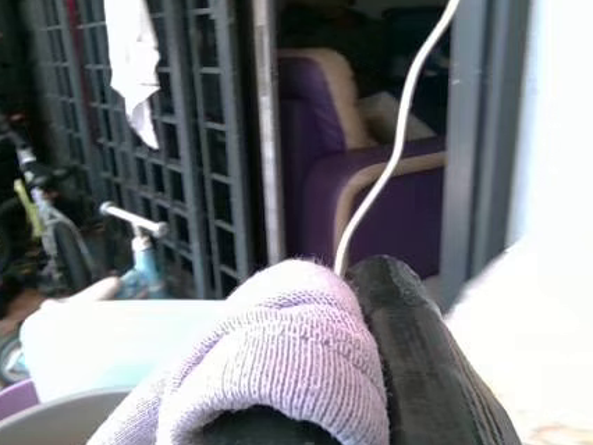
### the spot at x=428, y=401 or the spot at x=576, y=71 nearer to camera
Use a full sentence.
The spot at x=428, y=401 and the spot at x=576, y=71 differ in depth, and the closer of them is the spot at x=428, y=401.

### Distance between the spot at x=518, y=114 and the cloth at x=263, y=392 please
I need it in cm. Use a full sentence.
Between the spot at x=518, y=114 and the cloth at x=263, y=392, the distance is 77.3 cm.

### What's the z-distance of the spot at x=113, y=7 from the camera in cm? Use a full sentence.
Along the camera's viewing axis, the spot at x=113, y=7 is 140.1 cm out.

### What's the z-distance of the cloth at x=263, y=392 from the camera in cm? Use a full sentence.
The cloth at x=263, y=392 has a depth from the camera of 5.8 cm.

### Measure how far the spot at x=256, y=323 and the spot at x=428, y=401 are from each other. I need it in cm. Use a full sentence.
The actual distance between the spot at x=256, y=323 and the spot at x=428, y=401 is close to 2.1 cm.

